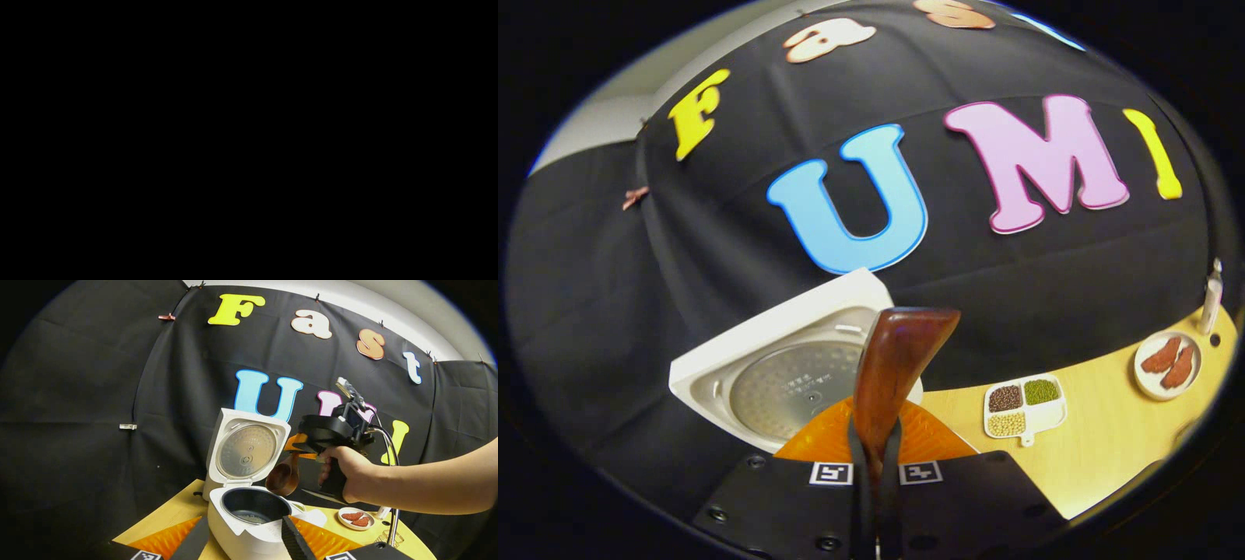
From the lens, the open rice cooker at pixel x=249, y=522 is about 13.0 inches away.
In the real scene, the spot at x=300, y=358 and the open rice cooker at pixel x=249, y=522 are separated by 32.7 inches, point to point.
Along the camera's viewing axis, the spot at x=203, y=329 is 33.2 inches out.
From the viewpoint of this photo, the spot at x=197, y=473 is 32.2 inches away.
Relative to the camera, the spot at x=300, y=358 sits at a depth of 32.3 inches.
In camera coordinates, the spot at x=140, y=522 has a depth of 13.3 inches.
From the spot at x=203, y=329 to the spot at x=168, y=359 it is 10.7 inches.
